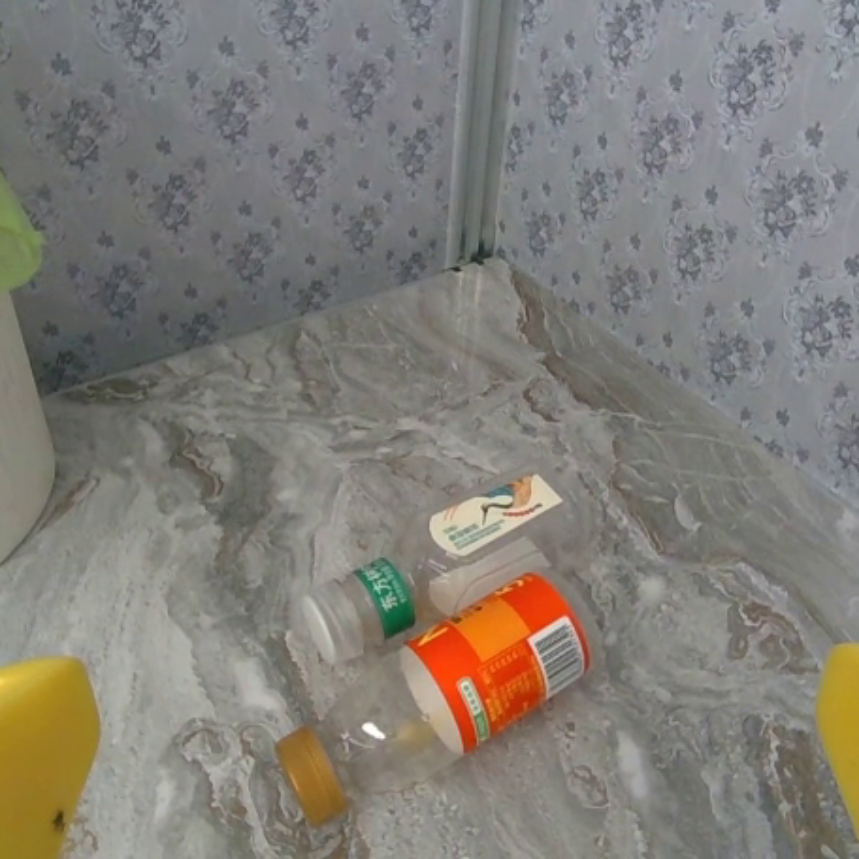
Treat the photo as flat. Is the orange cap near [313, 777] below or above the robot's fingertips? In the photo, the orange cap near [313, 777] is below the robot's fingertips.
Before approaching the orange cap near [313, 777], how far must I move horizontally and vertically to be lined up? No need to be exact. Move the gripper 6 centimetres to the left and 20 centimetres down.
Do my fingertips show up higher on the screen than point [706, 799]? Yes.
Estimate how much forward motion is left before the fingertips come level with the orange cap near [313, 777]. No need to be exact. 14 centimetres in the pointing direction.
